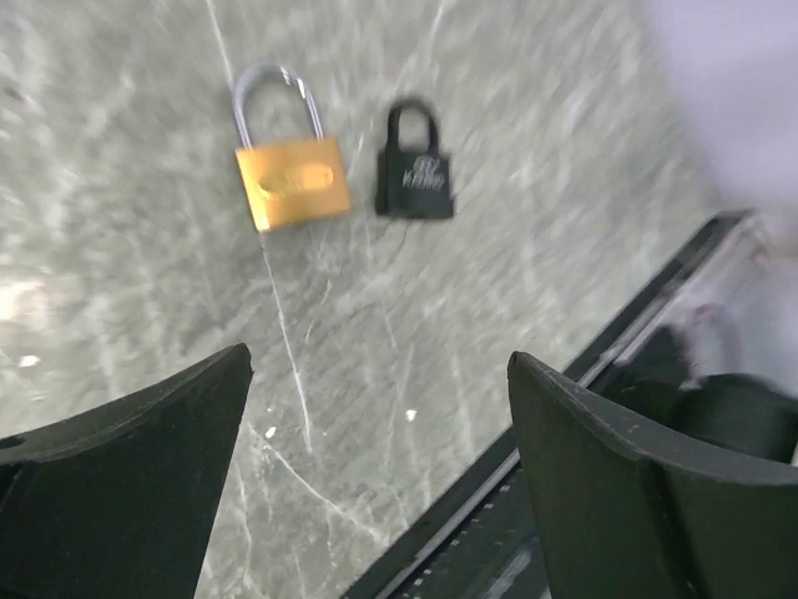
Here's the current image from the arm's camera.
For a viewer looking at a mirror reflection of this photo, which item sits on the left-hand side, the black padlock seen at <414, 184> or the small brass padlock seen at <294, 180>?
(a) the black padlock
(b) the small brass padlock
(a)
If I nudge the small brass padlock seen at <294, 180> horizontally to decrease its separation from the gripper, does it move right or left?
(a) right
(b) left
(a)
